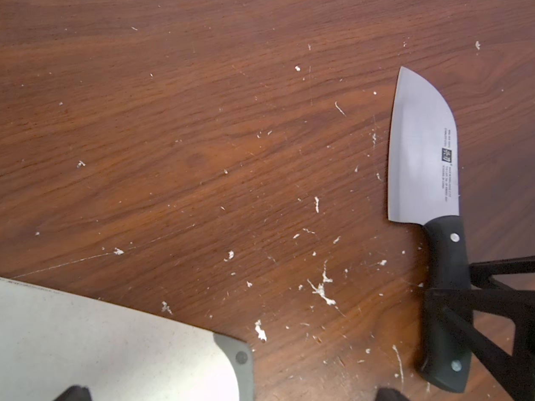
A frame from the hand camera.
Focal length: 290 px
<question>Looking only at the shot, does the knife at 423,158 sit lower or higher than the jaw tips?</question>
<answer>Higher</answer>
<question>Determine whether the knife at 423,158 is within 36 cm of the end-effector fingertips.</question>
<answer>Yes</answer>
